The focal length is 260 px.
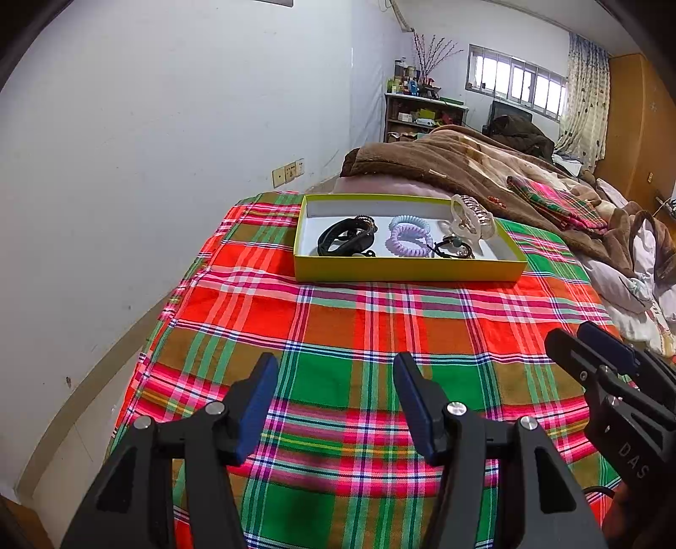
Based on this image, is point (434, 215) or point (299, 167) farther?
point (299, 167)

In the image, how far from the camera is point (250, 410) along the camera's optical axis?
78mm

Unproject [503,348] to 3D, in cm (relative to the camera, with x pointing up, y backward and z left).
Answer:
(-5.4, -20.2, -15.9)

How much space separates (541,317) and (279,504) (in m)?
0.311

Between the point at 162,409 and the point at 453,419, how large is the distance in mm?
202

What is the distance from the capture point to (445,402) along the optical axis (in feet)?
0.258

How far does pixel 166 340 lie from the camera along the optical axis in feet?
0.673

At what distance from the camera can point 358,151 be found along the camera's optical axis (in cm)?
56.2

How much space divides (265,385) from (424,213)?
1.152 feet

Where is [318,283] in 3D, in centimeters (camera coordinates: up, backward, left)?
(0.8, -26.2, 1.5)

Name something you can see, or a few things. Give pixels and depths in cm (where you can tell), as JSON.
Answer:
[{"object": "yellow-green tray", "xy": [406, 271], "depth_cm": 25.7}, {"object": "purple spiral hair tie", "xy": [408, 242]}, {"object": "black band", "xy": [344, 239]}, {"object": "brown blanket", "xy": [444, 165], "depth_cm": 54.3}, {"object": "white wall", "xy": [148, 169], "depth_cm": 58.9}, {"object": "bead", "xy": [452, 247], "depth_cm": 31.1}]

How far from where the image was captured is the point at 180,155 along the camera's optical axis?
26.37 inches

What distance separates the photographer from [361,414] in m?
0.170

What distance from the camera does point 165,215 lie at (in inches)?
28.41

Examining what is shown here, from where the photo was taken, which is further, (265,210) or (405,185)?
(405,185)

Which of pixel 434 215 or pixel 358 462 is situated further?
pixel 434 215

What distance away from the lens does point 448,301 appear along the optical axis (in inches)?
9.68

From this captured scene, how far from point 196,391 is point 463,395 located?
211 mm
